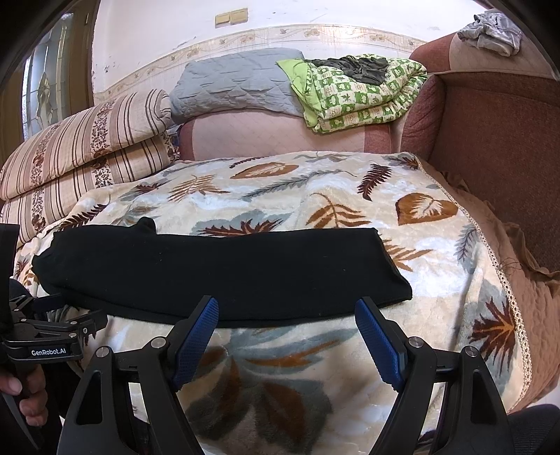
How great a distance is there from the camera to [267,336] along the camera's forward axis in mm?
162

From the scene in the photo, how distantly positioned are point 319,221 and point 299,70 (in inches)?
25.25

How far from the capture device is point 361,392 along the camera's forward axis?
12.0 centimetres

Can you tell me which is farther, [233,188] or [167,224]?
[233,188]

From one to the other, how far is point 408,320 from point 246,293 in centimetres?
14.4

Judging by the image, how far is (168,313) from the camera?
167 millimetres

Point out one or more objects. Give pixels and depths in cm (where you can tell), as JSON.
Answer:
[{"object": "pants", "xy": [217, 269], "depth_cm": 20.8}, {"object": "blanket", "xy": [350, 189]}, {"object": "folded green-and-white checked quilt", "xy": [356, 94], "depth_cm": 50.5}]

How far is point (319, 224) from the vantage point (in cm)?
26.9

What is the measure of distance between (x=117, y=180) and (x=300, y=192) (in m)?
0.561

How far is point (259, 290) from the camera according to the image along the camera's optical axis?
0.187 metres

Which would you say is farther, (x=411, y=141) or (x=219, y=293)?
(x=411, y=141)

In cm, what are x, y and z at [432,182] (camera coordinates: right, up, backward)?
(36.7, 14.7, -43.3)

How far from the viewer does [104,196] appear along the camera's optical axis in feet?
1.409

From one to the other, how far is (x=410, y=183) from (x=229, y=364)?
478 mm

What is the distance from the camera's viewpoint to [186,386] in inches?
5.09

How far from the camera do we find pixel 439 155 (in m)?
0.551

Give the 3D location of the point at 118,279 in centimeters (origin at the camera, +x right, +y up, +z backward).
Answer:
(-18.8, -4.3, -18.7)

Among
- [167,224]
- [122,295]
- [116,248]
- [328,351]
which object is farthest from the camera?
[167,224]
